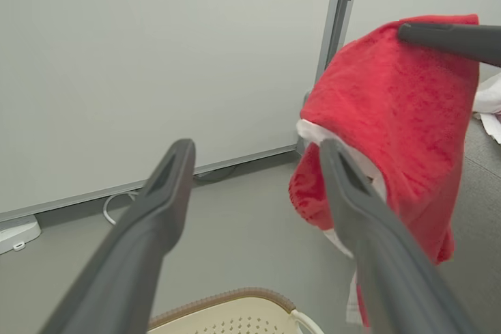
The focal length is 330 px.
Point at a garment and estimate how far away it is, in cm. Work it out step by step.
Pixel: (388, 104)
Edges: (301, 116), (464, 140)
Apparent span = sqrt((464 - 301)^2 + (140 - 116)^2) = 165 px
Physical span ≈ 9.0 cm
Depth = focal length * physical span / apparent span = 330 * 9.0 / 165 = 18.0 cm
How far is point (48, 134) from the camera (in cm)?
60.7
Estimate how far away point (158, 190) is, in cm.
8.4
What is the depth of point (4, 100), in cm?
54.6
